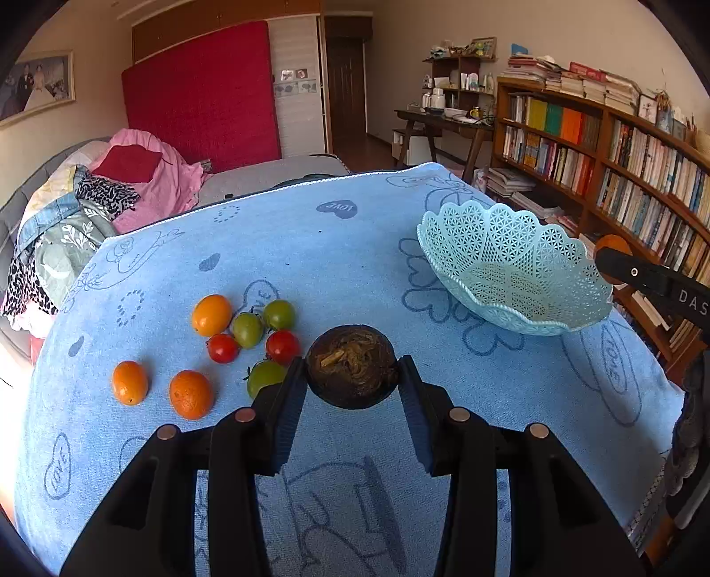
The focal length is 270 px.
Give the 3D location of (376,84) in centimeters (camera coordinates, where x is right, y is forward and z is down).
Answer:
(42.6, 373.3, -362.7)

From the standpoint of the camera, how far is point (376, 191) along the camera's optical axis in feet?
1.564

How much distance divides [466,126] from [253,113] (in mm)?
2170

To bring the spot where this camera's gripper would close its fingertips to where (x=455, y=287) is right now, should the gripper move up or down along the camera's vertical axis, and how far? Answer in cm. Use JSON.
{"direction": "up", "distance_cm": 3.9}

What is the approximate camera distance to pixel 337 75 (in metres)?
4.014

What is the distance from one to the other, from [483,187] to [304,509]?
202.6 centimetres

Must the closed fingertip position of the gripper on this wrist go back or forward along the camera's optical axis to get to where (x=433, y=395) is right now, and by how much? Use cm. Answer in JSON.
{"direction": "back", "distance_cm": 4.6}

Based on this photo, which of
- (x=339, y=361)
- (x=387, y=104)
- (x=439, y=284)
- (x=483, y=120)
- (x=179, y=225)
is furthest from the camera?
(x=387, y=104)

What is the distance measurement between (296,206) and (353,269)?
0.691ft

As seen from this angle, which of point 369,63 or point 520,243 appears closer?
point 520,243

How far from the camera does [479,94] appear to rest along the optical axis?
1643 mm

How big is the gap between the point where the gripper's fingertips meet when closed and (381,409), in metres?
0.082

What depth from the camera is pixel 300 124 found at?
2789 mm

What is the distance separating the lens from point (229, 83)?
2.017 meters

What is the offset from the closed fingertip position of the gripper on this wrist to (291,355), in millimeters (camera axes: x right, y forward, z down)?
(-49, 81, 15)

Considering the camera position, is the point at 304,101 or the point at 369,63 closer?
the point at 304,101

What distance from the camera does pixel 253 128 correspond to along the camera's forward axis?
2408 mm

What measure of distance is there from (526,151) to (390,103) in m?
3.014

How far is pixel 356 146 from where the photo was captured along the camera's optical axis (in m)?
3.957

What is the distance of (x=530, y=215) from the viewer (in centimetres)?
29.0

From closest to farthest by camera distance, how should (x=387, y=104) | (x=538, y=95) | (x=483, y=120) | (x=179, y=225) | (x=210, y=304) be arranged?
(x=210, y=304)
(x=179, y=225)
(x=538, y=95)
(x=483, y=120)
(x=387, y=104)

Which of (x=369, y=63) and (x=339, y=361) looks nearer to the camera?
(x=339, y=361)

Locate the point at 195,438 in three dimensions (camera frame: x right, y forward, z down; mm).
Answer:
(-49, 66, 45)

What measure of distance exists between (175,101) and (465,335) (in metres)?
3.384

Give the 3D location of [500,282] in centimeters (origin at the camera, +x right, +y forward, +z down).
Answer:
(16.5, 27.3, -1.2)

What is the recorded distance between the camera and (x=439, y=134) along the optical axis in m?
2.438

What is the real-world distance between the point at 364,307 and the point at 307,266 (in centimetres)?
9.5
